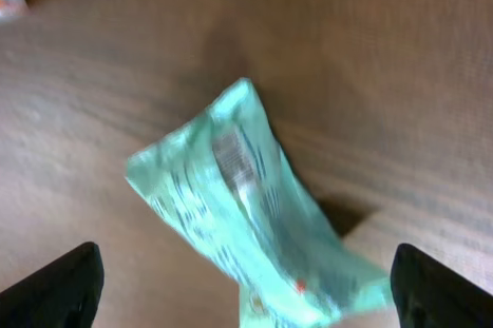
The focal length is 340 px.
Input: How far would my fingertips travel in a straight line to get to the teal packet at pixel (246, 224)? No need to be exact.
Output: 3 centimetres
